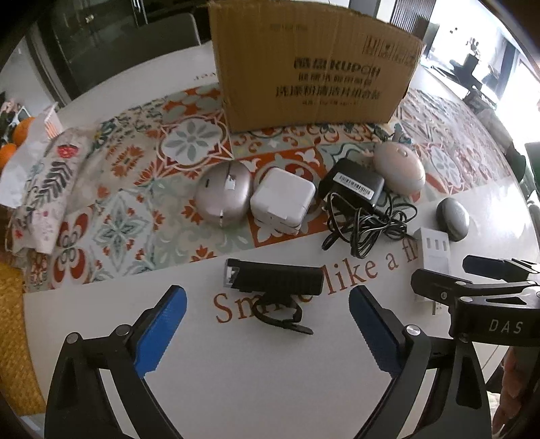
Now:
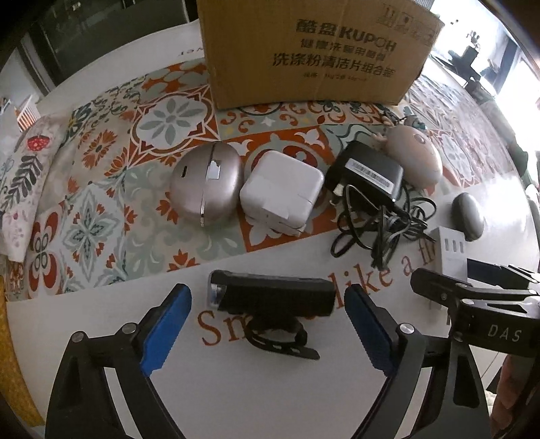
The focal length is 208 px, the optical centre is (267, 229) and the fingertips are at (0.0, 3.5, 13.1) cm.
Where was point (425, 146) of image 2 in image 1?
[407, 158]
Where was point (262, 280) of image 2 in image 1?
[266, 264]
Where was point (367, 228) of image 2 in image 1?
[352, 227]
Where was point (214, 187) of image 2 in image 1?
[230, 197]
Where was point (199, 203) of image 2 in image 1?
[218, 208]
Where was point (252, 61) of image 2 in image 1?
[259, 94]
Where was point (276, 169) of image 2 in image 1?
[278, 182]
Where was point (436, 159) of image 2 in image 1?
[419, 169]
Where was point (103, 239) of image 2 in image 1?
[133, 236]
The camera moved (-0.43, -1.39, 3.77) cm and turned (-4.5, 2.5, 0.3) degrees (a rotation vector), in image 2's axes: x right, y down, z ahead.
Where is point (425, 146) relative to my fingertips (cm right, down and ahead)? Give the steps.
In image 1: (407, 158)
Lens distortion: too large to triangulate
Depth: about 14.3 cm
Right of the camera: about 14.9 cm
Down from the camera: about -7.9 cm
Offset = (right, down, depth) - fingertips = (14.9, -7.9, 14.3) - (0.0, 3.5, 13.1) = (14.9, -11.4, 1.2) cm
Would the fingertips close on that exact spot? no
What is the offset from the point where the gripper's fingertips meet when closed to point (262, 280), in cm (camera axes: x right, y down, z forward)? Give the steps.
In image 1: (266, 264)
Lens distortion: small
Without the rotation = (266, 264) rotated by (4.5, -2.5, -0.3) degrees = (257, 247)
Shift in y = 247 - 280 = -33 px
Pixels from centre = 247 - 229 = 18 px
Depth = (focal length * move down - pixels from centre * move ahead) / shift = (208 * (-1.39) - 18 * 3.77) / (-33) = (-289.12 - 67.86) / (-33) = -356.98 / (-33) = 10.8 cm
Right of the camera = (x - centre x) * depth / focal length = (262 - 267) * 10.8 / 208 = -0.3 cm
Down from the camera = (y - centre y) * depth / focal length = (280 - 229) * 10.8 / 208 = 2.6 cm
Offset = (right, down, depth) - fingertips = (-0.3, 2.6, 10.8) - (0.0, 3.5, 13.1) = (-0.3, -0.9, -2.3) cm
Would the fingertips close on that exact spot? maybe
